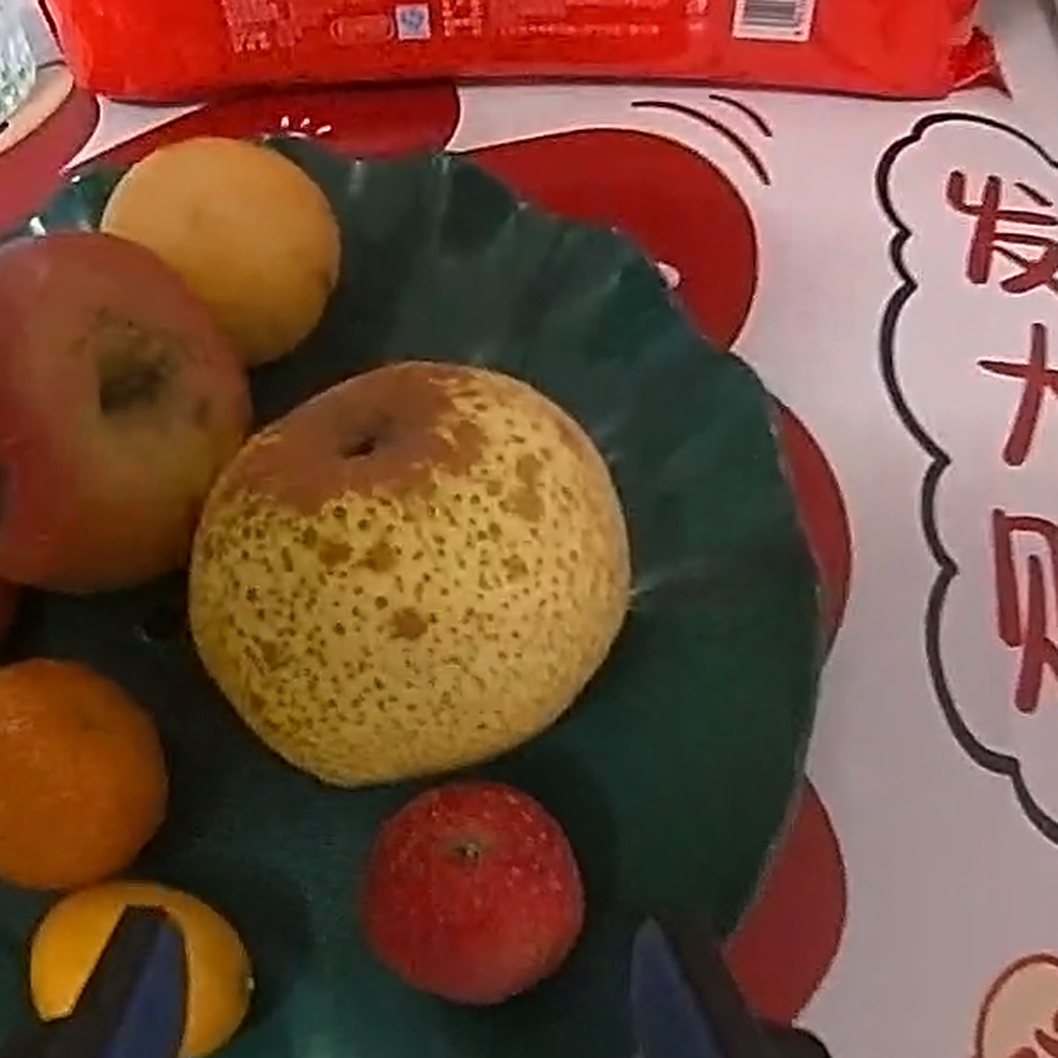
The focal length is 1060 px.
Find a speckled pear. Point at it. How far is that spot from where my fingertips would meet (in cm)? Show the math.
Where the fingertips would meet: at (417, 945), depth ≈ 12.9 cm
Speckled pear: at (407, 573), depth ≈ 14.1 cm
Ahead = object depth - fingertip depth = 14.1 - 12.9 = 1.2 cm
Right of the fingertips ≈ -0.1 cm
Down from the fingertips ≈ -4.7 cm
Straight-line distance = sqrt(ahead^2 + right^2 + down^2) = sqrt(1.2^2 + (-0.1)^2 + (-4.7)^2) = 4.9 cm
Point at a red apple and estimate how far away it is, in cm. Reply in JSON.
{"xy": [78, 400], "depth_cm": 15.6}
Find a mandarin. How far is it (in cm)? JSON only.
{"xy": [52, 771], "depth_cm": 15.8}
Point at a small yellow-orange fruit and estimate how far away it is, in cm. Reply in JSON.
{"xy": [216, 953], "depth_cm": 15.6}
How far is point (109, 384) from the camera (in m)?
0.158
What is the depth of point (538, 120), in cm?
26.3
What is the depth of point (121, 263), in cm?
16.1
